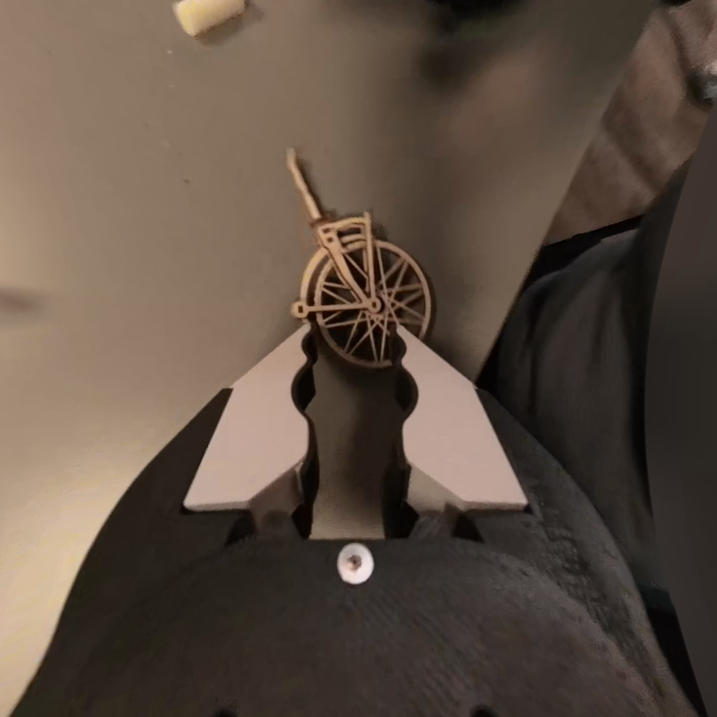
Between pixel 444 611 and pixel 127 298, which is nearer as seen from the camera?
pixel 444 611

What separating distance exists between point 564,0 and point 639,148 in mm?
1552

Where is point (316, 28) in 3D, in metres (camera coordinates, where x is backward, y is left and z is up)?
(-0.146, 0.021, 0.160)

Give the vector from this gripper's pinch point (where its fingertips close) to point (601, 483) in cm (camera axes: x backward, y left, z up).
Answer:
(-4.1, -15.6, -9.5)

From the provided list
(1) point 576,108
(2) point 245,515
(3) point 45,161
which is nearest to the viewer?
(2) point 245,515

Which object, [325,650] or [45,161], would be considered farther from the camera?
[45,161]

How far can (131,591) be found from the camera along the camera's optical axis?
0.163 feet

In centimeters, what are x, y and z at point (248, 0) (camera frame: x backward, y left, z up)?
(-13.6, 5.0, 16.2)

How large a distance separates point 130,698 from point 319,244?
0.151 metres

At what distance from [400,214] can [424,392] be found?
0.116 meters

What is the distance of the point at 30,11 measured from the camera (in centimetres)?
11.3

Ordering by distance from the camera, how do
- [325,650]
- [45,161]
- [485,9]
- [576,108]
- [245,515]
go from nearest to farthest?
[325,650] < [245,515] < [45,161] < [485,9] < [576,108]

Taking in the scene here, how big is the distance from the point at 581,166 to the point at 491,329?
137.7cm

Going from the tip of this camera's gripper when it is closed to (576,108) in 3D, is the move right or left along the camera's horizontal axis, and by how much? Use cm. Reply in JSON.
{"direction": "right", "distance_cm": 14.5}

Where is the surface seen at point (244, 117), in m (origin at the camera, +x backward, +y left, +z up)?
(-0.139, 0.053, 0.111)

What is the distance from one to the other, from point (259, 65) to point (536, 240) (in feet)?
0.601

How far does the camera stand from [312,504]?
15.2 cm

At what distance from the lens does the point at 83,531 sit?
128 millimetres

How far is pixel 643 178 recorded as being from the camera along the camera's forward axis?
122.6 centimetres

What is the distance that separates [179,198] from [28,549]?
158 millimetres

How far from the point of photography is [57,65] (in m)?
0.117

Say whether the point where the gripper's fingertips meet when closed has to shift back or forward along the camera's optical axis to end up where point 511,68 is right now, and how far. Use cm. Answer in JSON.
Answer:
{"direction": "forward", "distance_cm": 3.1}

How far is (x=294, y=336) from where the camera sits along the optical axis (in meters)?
0.122

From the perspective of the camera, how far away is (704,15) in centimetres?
128.9

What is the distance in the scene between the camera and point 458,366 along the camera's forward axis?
0.185m

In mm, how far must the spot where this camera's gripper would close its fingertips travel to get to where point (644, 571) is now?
227

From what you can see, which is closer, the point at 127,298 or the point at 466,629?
the point at 466,629
